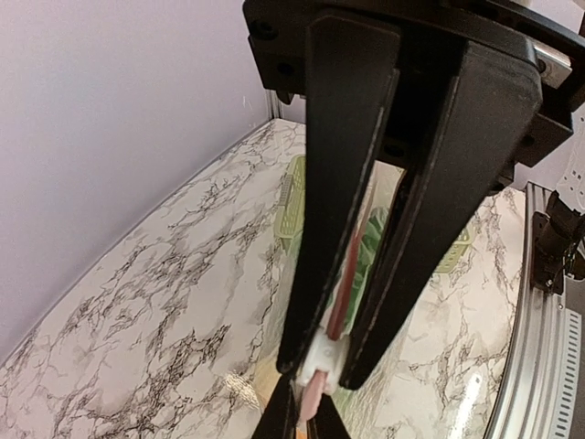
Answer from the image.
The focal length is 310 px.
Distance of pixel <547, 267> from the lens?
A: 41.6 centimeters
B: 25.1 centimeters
A
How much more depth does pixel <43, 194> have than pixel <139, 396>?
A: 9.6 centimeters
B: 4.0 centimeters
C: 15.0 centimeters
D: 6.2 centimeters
D
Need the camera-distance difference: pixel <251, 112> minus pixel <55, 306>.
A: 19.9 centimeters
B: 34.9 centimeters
B
